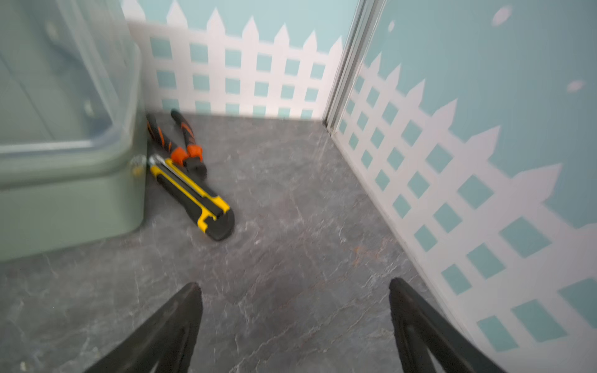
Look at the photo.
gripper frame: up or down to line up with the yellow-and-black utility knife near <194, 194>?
Down.
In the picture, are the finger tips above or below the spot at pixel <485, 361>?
Above.
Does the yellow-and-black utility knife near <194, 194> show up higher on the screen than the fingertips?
Yes.
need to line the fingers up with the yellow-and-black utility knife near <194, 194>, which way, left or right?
Left.
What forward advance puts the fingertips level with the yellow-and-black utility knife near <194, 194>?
15.8 cm.
